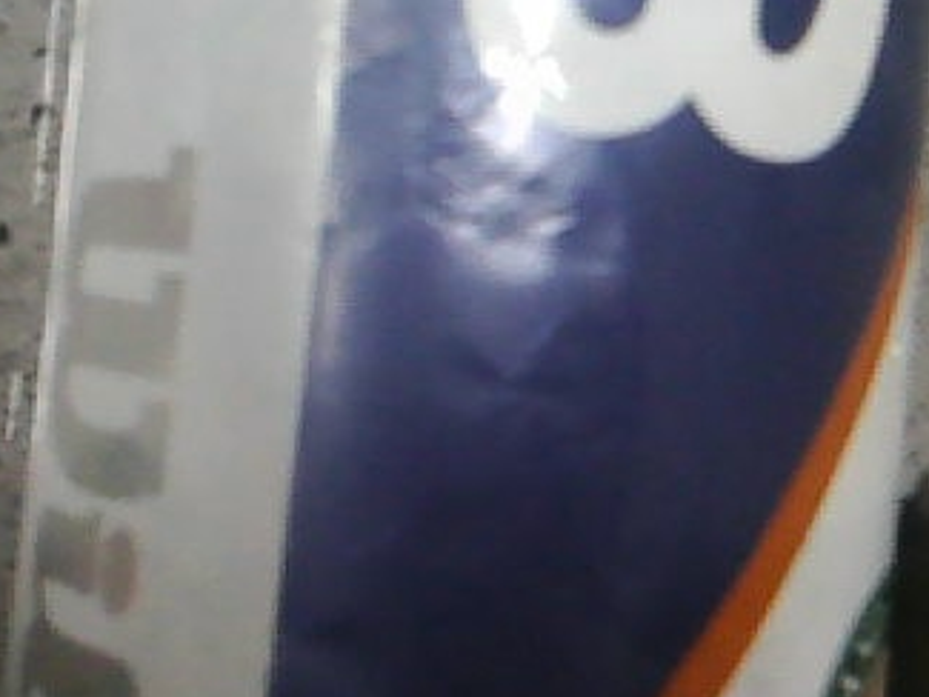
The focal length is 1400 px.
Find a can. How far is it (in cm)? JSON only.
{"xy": [464, 469], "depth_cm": 7.8}
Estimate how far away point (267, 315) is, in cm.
8.0
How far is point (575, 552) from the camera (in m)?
0.079
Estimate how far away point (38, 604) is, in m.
0.089
